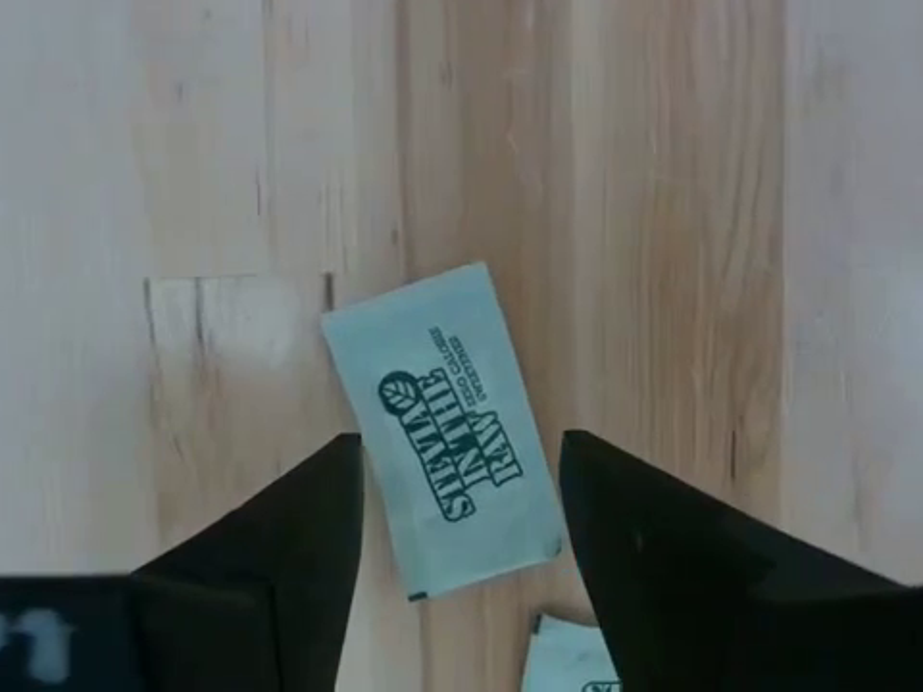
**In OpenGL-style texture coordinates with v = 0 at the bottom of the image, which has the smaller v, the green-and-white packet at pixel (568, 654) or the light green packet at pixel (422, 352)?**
the green-and-white packet

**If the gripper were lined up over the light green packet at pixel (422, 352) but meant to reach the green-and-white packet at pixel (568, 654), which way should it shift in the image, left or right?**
right

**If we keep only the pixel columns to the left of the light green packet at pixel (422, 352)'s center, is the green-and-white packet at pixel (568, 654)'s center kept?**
no

